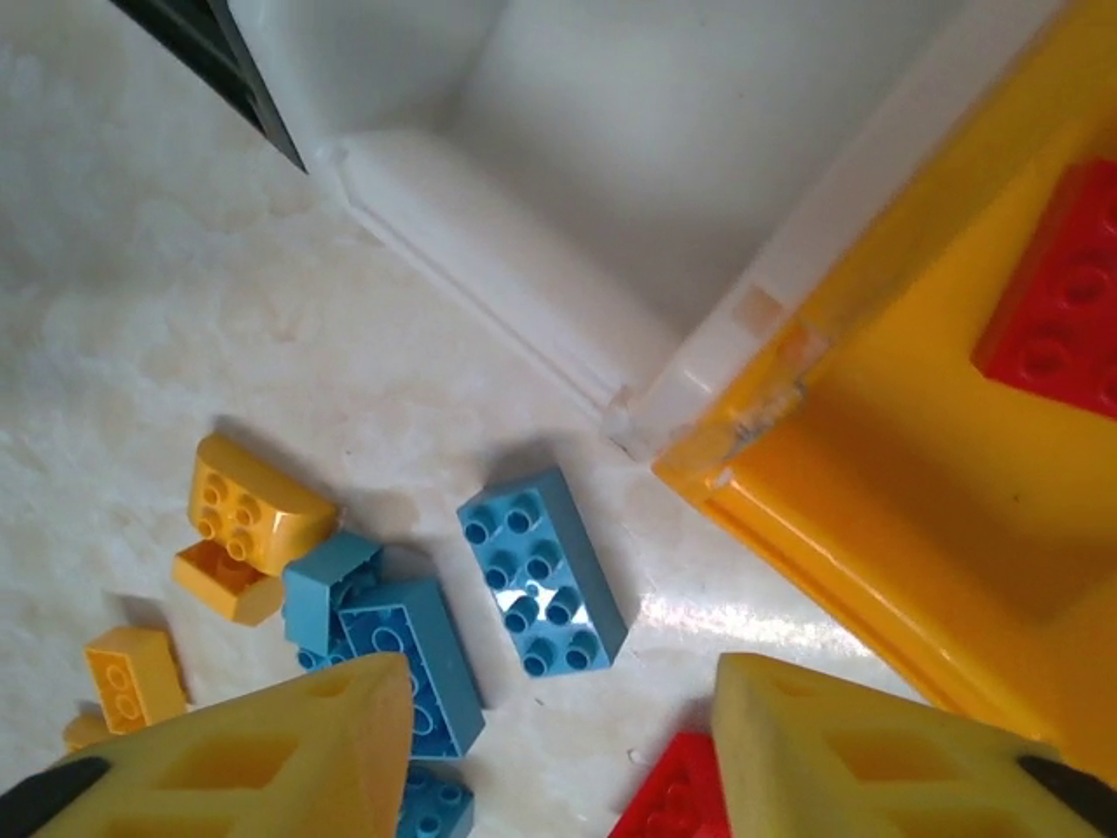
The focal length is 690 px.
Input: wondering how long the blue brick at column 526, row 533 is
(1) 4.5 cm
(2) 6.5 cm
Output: 2
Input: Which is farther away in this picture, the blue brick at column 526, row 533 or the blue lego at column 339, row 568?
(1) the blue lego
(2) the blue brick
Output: 1
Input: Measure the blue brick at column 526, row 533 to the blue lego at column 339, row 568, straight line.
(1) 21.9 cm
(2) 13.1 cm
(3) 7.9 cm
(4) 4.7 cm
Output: 3
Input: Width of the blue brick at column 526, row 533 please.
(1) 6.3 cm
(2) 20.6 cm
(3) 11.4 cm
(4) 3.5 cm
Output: 4
